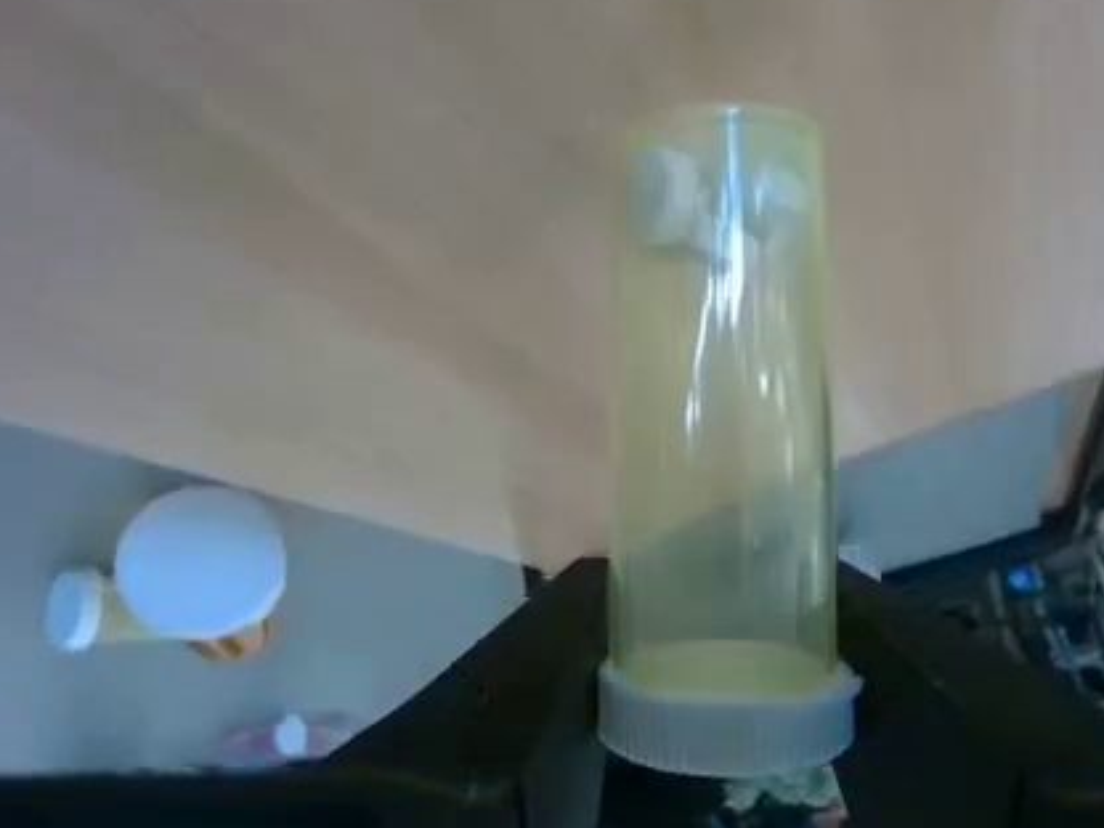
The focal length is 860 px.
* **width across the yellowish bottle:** 2.2 cm
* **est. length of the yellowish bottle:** 6.3 cm
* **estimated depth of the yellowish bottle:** 8.2 cm
